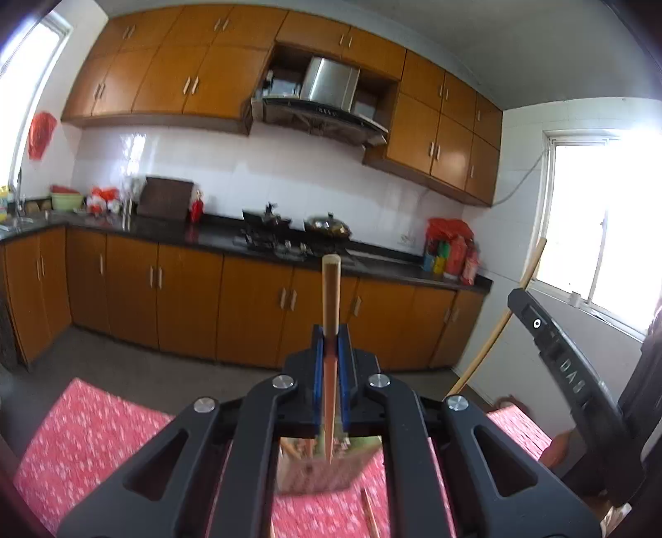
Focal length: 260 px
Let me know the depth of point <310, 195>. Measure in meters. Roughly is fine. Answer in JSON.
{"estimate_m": 1.8}
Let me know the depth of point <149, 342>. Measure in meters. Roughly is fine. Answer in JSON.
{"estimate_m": 1.2}
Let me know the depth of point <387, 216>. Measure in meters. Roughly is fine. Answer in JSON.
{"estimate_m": 2.0}
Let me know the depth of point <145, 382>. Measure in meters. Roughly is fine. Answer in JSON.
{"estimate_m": 1.0}
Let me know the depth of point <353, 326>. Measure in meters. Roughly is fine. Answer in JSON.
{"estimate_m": 1.5}
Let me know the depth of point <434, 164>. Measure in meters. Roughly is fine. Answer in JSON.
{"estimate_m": 1.6}
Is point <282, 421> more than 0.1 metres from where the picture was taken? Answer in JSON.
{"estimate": false}
